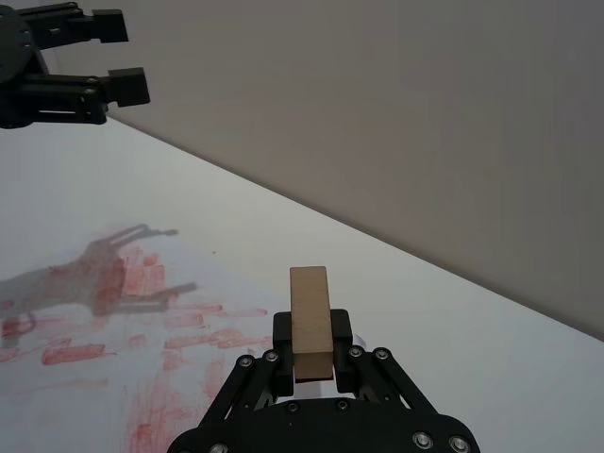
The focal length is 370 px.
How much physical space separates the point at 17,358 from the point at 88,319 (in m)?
0.053

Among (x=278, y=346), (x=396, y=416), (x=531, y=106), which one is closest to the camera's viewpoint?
(x=396, y=416)

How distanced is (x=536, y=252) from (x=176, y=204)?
374mm

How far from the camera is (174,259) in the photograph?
369 mm

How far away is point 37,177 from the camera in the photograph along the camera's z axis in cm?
46.7

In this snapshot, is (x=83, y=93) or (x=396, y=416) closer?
(x=396, y=416)

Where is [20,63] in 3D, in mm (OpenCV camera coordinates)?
(-150, -87, 196)

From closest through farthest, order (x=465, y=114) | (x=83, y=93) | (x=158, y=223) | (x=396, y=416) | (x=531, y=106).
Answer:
(x=396, y=416), (x=83, y=93), (x=531, y=106), (x=465, y=114), (x=158, y=223)

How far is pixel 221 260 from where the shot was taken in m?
0.369

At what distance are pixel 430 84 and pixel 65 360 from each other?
36.8 cm

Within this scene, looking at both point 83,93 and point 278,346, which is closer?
point 278,346

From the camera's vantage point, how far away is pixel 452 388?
0.276 metres

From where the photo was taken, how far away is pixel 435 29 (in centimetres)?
29.1

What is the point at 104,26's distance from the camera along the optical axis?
24.9 cm

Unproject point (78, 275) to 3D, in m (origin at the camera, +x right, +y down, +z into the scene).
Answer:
(-0.210, 0.046, 0.348)

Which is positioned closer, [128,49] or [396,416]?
[396,416]

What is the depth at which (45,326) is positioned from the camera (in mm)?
305

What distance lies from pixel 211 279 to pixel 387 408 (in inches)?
10.41

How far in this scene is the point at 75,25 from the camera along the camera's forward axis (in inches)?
9.56

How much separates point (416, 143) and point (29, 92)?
0.958ft

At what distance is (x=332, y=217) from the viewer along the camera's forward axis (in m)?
0.456

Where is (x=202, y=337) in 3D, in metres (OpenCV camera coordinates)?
(-0.081, 0.090, 0.301)

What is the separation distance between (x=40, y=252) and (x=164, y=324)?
0.169 m
